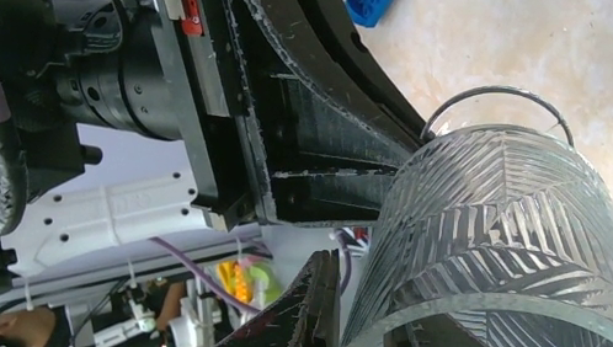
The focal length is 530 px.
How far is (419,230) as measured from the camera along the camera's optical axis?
0.106 metres

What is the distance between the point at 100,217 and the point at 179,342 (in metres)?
1.041

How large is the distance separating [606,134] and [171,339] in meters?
1.354

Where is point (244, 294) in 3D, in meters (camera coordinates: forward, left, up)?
(1.025, 0.114, -0.230)

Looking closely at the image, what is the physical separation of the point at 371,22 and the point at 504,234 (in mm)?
437

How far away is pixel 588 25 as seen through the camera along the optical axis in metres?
0.307

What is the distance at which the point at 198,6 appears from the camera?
0.167 meters

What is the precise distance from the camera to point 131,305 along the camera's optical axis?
4.719ft

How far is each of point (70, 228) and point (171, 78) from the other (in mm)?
343

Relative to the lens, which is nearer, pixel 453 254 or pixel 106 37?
pixel 453 254

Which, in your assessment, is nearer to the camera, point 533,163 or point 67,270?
point 533,163

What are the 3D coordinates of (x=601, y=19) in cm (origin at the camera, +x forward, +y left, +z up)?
(30.0, -17.7, 9.3)

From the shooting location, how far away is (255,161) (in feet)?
0.660

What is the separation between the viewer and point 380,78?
199mm

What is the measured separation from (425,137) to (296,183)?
54 millimetres

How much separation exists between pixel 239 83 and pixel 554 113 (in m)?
0.238

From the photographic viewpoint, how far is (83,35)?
21.6cm

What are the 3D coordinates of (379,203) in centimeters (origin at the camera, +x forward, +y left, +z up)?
(20.1, -2.8, -1.2)

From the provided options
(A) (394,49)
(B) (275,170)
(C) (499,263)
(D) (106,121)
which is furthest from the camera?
(A) (394,49)

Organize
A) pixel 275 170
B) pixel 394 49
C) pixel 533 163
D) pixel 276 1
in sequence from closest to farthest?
pixel 533 163 → pixel 276 1 → pixel 275 170 → pixel 394 49

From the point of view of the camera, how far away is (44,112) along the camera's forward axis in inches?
9.16

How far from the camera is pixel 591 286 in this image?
3.36 inches
